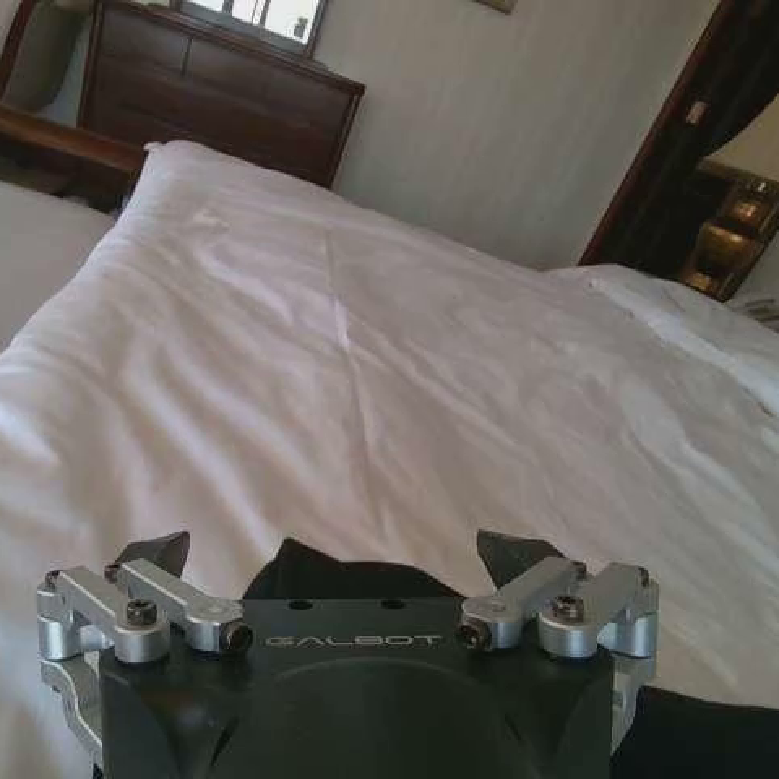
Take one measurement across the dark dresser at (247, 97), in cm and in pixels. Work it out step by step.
True size ≈ 114.6 cm
Edges: (87, 61), (353, 121)
Apparent size = √((353 − 87)² + (121 − 61)²) = 273 px
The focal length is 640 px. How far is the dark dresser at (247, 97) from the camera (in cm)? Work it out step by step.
Distance from the camera = focal length × true size ÷ apparent size = 640 × 114.6 ÷ 273 = 268.7 cm
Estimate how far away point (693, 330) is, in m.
1.337
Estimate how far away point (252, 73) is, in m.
2.695
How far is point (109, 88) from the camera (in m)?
2.691
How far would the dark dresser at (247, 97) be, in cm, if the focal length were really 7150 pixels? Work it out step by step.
Distance from the camera = focal length × true size ÷ apparent size = 7150 × 114.6 ÷ 273 = 3001.4 cm
